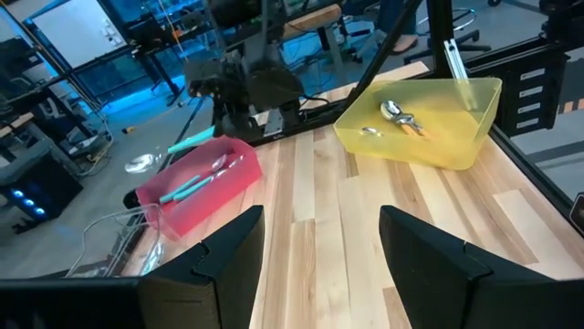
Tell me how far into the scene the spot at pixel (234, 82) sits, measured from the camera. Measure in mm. 434 mm.
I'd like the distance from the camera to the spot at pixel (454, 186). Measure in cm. It's 45.1 cm away.
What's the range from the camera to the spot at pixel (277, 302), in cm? The depth is 41.0 cm.
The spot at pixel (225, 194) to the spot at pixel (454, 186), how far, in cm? It comes to 42.7 cm.
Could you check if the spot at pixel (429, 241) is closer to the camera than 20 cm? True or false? true
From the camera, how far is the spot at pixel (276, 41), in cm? Roughly 38.8 cm from the viewpoint.
